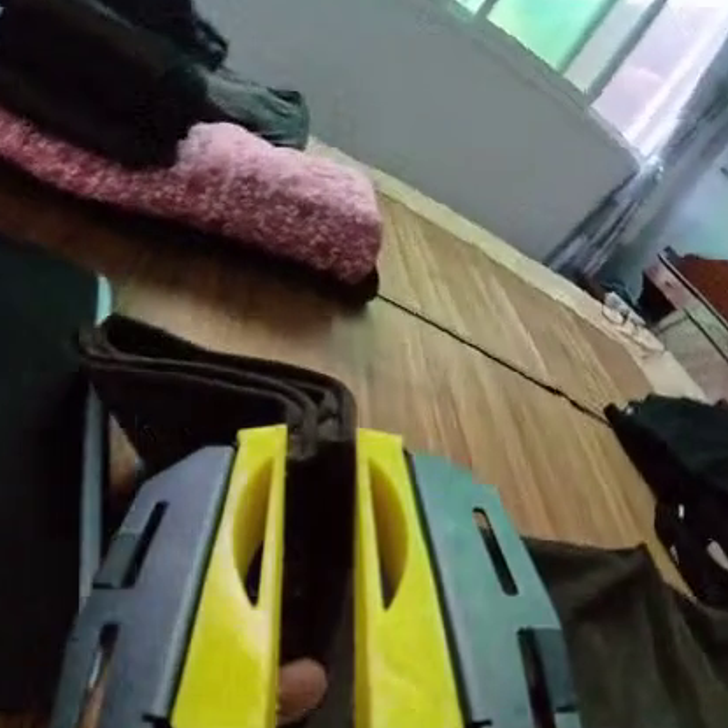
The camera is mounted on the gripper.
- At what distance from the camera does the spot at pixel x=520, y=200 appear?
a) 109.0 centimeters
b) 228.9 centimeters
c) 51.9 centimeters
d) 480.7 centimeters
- b
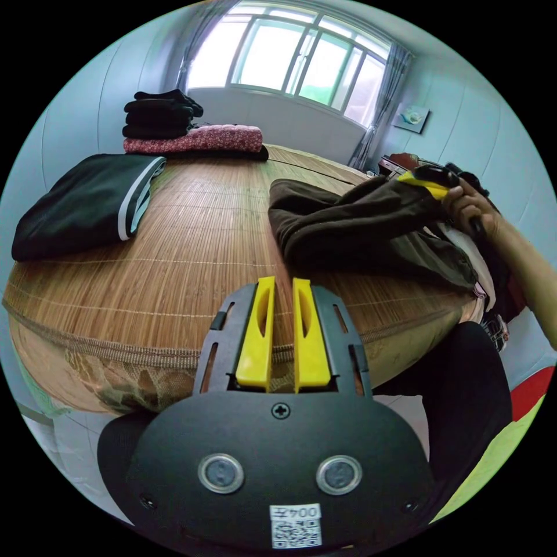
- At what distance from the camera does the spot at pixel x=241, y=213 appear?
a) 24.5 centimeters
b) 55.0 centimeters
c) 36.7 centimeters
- a
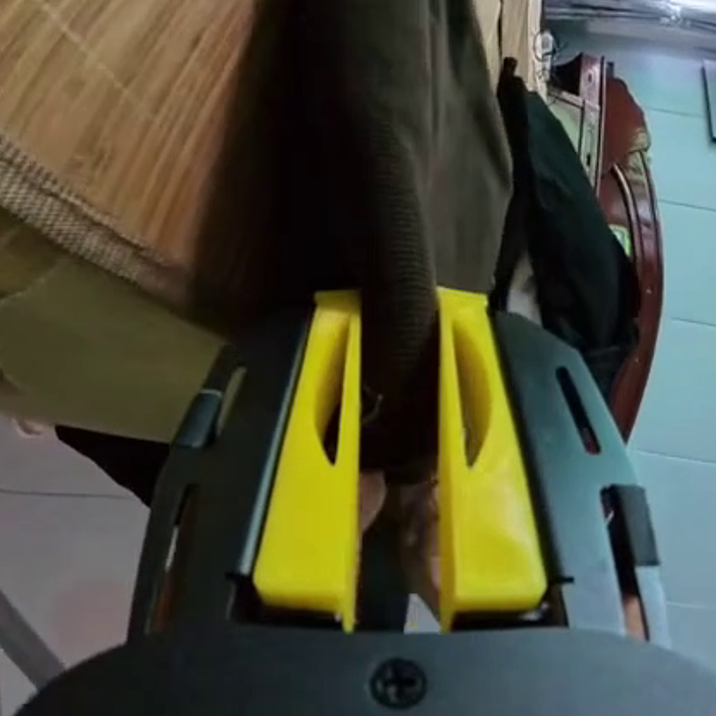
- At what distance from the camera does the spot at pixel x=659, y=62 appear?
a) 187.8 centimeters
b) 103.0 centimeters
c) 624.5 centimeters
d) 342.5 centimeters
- a
